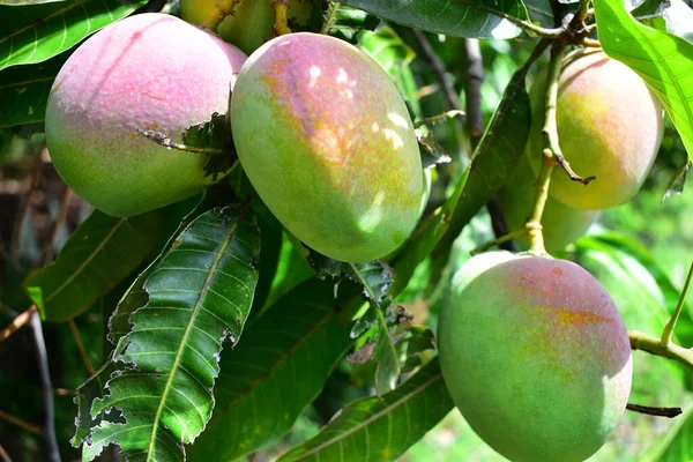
Q: Figure out the length of the mango at <329, 146>.
A: about 103mm
Q: Let's figure out how wide the mango at <329, 146> is.
A: about 73mm
Q: Which one is more in the foreground, the mango at <329, 146> or the mango leaf at <94, 262>?
A: the mango
